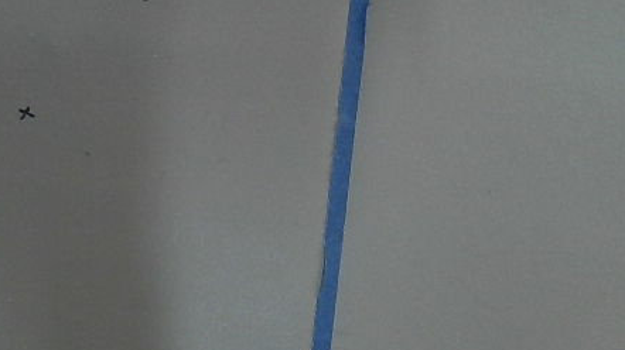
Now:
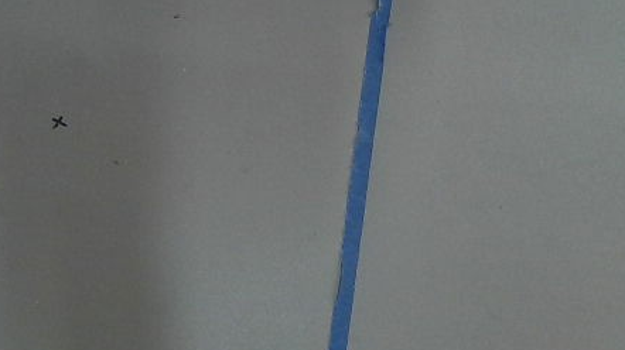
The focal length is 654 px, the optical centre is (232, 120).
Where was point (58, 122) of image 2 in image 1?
[25, 112]
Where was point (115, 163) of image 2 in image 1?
[86, 154]
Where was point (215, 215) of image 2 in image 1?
[192, 206]
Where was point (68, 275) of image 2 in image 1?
[41, 272]
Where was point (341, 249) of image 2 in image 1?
[324, 238]
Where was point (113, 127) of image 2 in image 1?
[83, 117]
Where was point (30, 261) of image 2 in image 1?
[0, 258]
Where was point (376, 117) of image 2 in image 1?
[358, 101]
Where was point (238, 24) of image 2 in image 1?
[211, 6]
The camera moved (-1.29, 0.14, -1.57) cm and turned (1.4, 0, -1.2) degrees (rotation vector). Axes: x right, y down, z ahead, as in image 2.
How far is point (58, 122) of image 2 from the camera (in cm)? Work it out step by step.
Match in image 1: (25, 112)
Lens distortion: small
Corrected for the turn = (25, 112) rotated by (-1.4, 0, 1.2) degrees = (25, 124)
Shift in x = 25 − 58 = -33 px
Pixels from centre = 25 − 232 = -207 px
Depth = (focal length × move right − pixels from centre × move ahead) ÷ shift = (654 × (-1.29) − (-207) × (-1.57)) ÷ (-33) = (-843.66 − 324.99) ÷ (-33) = -1168.65 ÷ (-33) = 35.4 cm
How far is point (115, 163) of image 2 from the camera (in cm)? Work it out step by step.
Match in image 1: (86, 154)
Lens distortion: small
Corrected for the turn = (86, 154) rotated by (-1.4, 0, 1.2) degrees = (85, 167)
Shift in x = 85 − 115 = -30 px
Pixels from centre = 85 − 232 = -147 px
Depth = (focal length × move right − pixels from centre × move ahead) ÷ shift = (654 × (-1.29) − (-147) × (-1.57)) ÷ (-30) = (-843.66 − 230.79) ÷ (-30) = -1074.45 ÷ (-30) = 35.8 cm
